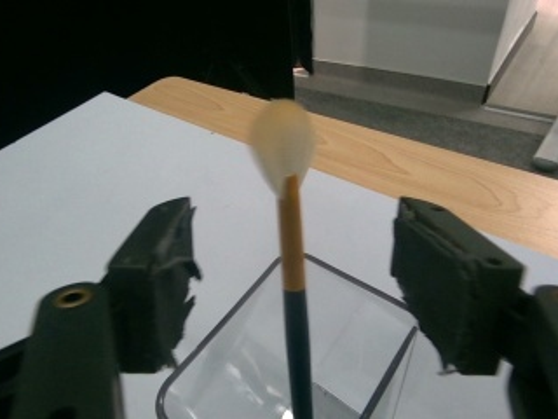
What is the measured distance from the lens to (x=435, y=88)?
1561mm

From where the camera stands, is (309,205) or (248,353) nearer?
(248,353)

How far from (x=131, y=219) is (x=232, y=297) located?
11.6cm

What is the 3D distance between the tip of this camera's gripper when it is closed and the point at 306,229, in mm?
156

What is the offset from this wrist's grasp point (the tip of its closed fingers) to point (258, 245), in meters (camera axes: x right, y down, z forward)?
(-0.017, 0.018, 0.148)

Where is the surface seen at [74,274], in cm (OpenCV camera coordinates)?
(-14.4, 4.6, 25.8)

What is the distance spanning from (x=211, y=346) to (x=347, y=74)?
179.3 centimetres

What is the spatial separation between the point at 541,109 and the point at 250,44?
1.092 metres

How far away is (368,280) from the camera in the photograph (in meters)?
0.234

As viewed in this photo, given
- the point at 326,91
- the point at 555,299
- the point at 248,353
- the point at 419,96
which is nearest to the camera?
the point at 555,299

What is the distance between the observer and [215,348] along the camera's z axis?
107 millimetres

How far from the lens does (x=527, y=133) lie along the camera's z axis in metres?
1.368

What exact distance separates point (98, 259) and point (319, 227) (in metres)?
0.160

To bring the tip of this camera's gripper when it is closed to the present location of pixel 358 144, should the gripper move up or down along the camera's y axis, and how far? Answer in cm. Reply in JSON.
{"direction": "up", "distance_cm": 6.8}

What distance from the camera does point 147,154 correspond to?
0.355 metres

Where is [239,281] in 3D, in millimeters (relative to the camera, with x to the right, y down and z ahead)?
(-25, 46, 241)

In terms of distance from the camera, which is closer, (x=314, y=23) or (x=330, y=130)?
(x=330, y=130)

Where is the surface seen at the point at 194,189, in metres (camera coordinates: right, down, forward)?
(-0.070, -0.017, 0.310)

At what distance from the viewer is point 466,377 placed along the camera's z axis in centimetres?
18.6

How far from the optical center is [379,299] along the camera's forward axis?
93mm

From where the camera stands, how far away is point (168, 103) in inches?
18.35

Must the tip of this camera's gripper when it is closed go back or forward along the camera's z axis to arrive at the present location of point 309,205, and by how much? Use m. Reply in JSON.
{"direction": "forward", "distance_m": 0.171}

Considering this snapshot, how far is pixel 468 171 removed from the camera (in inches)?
12.61

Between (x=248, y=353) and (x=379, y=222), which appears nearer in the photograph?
(x=248, y=353)

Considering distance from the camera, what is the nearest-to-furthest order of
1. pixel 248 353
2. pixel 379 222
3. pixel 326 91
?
pixel 248 353
pixel 379 222
pixel 326 91

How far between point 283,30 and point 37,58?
747 millimetres

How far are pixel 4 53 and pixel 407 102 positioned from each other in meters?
1.383
